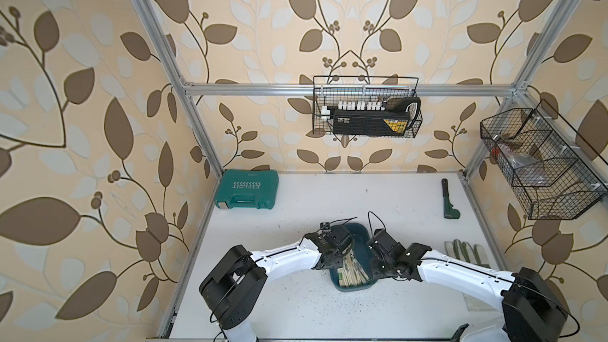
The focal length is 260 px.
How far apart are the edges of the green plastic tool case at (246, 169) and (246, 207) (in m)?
0.176
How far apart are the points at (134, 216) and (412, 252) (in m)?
0.761
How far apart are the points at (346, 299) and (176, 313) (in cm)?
56.1
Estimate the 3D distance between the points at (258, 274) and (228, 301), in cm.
6.7
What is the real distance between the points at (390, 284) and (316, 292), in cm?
25.2
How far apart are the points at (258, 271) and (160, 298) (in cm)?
59.3
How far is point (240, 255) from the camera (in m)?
0.489
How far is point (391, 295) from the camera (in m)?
0.875
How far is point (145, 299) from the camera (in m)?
0.769
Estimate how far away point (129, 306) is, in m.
0.720
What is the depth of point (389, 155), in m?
1.191
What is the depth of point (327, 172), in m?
1.265
